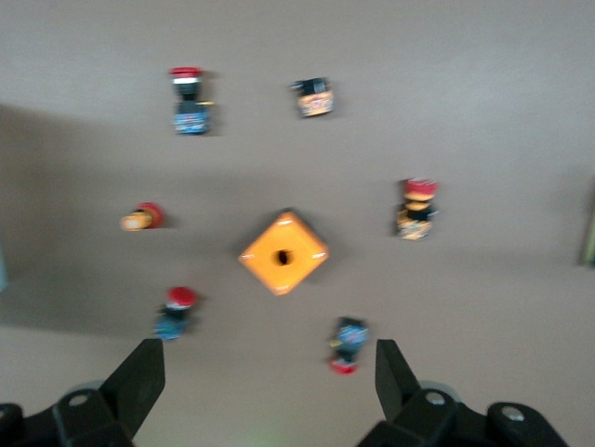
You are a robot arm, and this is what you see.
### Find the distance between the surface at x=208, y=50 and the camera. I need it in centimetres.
Roughly 44.6cm from the viewpoint.

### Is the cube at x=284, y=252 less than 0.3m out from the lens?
no

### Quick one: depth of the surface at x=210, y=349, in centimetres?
Around 56.8cm.

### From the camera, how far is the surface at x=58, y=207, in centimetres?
Somewhere near 52.1cm.

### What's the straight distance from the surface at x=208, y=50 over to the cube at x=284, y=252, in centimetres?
Best guess: 26.9cm.

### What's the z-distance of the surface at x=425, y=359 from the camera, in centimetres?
That's 54.1cm.

